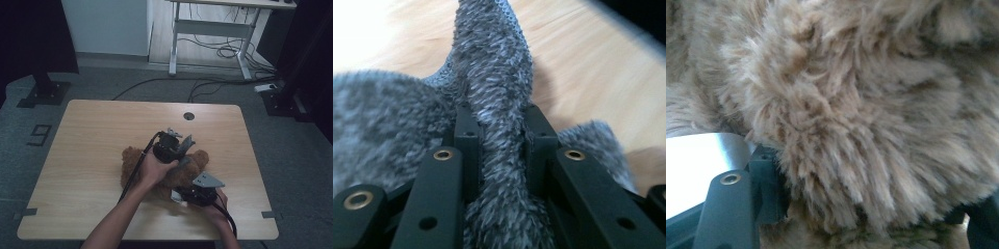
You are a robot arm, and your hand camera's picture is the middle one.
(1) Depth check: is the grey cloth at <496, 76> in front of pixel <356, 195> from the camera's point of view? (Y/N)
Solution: N.
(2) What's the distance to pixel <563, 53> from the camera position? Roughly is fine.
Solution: Approximately 30 centimetres.
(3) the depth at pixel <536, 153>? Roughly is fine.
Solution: Approximately 8 centimetres.
